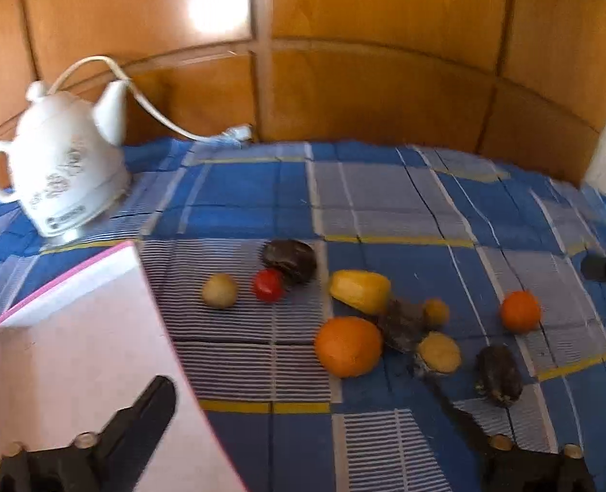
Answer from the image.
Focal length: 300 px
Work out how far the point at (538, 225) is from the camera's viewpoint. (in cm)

~32.7 cm

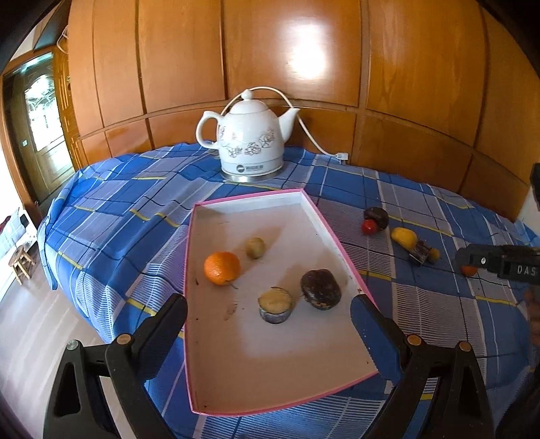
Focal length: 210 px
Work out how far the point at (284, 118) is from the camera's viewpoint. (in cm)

~39.9 cm

